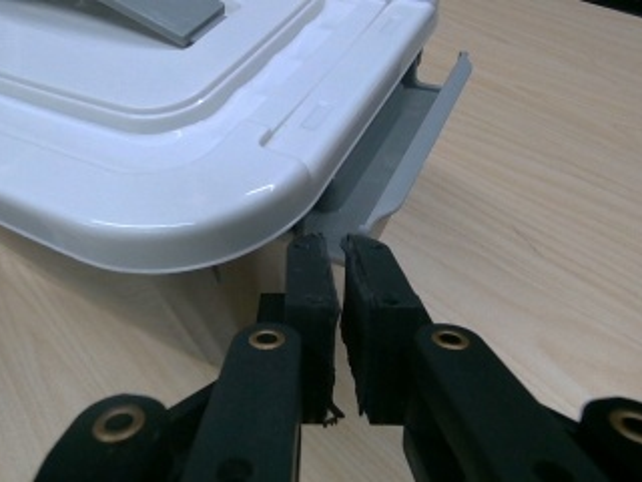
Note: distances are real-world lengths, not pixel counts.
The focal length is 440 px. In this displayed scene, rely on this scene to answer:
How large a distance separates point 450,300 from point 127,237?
0.186 meters

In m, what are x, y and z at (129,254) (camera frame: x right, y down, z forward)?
(-0.035, 0.002, 0.077)

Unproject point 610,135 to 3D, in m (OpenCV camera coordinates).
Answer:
(0.198, -0.072, 0.308)

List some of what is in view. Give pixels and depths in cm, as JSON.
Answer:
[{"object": "open-hanging grey latch", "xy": [398, 149], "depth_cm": 16.1}]

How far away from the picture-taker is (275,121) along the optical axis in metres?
0.097

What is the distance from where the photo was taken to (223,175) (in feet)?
0.278

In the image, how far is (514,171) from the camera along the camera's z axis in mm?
287

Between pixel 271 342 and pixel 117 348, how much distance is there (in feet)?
0.563

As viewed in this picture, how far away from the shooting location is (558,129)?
1.026 feet

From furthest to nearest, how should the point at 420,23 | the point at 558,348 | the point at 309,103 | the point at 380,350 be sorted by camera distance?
the point at 558,348, the point at 420,23, the point at 309,103, the point at 380,350

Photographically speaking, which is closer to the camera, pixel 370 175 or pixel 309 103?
pixel 309 103

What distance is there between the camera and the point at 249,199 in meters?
0.082

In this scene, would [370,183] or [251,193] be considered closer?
[251,193]

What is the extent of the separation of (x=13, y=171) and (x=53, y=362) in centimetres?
15.9

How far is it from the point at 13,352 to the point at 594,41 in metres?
0.483

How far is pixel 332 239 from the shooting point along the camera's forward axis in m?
0.122

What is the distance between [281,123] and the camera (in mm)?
96

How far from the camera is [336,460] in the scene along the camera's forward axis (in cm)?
18.1
